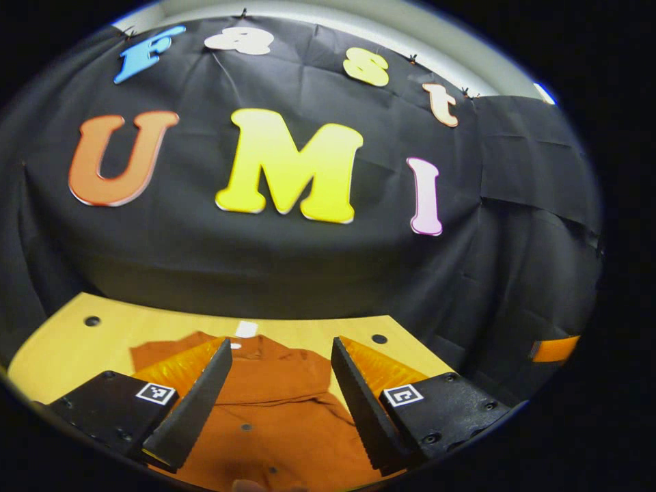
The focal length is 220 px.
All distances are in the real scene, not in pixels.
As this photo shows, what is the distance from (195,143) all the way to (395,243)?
2.003 feet

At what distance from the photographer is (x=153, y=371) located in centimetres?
6.5

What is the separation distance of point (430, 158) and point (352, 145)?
0.317 m

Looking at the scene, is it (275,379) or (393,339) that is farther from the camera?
(393,339)

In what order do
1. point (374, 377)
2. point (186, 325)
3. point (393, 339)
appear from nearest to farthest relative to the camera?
point (374, 377) → point (186, 325) → point (393, 339)

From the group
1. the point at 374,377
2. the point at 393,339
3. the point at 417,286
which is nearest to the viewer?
the point at 374,377

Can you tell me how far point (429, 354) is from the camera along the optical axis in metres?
0.540

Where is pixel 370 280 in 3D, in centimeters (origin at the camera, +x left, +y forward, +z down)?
(-13.0, 65.2, 11.7)

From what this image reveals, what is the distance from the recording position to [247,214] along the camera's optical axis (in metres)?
0.460

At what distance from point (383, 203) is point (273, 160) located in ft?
1.043

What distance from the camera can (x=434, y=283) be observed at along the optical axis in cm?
77.6

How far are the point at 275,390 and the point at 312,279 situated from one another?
332 millimetres

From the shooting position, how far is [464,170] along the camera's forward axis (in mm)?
710

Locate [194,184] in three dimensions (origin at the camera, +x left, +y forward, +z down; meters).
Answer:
(0.289, 0.401, -0.159)

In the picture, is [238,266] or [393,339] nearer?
[238,266]

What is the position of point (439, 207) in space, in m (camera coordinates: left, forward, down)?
(-0.392, 0.684, -0.150)

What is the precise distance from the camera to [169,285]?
0.440 metres

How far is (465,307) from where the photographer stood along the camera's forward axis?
2.703 feet

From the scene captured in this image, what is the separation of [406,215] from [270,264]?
0.421 meters

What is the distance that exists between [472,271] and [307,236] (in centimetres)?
75.7

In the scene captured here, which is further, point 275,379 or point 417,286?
point 417,286

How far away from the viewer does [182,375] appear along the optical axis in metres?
0.070

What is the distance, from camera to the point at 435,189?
2.181 feet
